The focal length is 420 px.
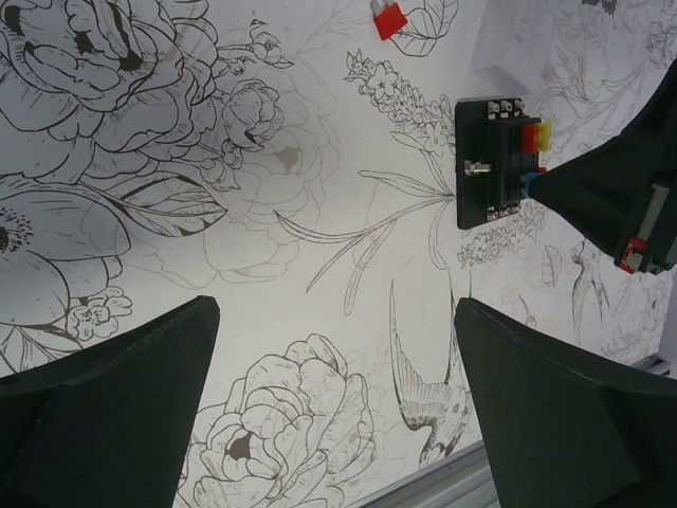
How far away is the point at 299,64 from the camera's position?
199 mm

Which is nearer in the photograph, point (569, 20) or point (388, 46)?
point (388, 46)

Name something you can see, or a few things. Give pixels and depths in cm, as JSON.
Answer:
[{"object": "fuse box", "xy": [489, 163], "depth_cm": 27.9}]

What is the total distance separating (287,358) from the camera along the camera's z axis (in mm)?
227

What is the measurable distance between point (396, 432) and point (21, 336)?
23.3 centimetres

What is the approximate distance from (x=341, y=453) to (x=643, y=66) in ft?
1.54

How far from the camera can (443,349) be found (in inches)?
12.13

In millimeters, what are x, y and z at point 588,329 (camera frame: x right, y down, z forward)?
(279, 83, 459)

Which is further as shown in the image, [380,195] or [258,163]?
[380,195]

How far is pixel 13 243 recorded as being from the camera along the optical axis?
14.8 centimetres

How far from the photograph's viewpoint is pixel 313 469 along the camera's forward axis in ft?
0.83

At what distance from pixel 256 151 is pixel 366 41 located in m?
0.09

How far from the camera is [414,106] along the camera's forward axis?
24.7 cm

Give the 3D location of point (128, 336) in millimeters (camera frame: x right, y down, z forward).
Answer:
(-53, 20, 104)

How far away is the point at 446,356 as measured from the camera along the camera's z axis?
31.2cm

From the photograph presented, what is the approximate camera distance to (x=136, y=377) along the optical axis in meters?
0.09

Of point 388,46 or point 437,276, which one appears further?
point 437,276

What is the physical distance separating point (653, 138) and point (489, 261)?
14.4 cm
